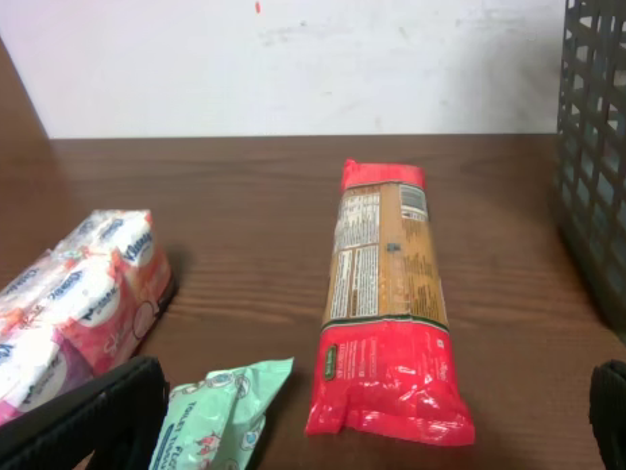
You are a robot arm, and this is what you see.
- In the wrist camera image, what side-to-side and up-down translation aligns the tool tip with the red pasta package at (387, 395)?
Options: right by 7 mm; down by 119 mm | right by 7 mm; up by 119 mm
- right by 7 mm; down by 119 mm
- How far past the fingertips, in the pointing direction, is the red pasta package?
Options: 108 mm | 76 mm
- 108 mm
- Please say whether the mint packet lies to the right of the robot's hand.
Options: Yes | No
- No
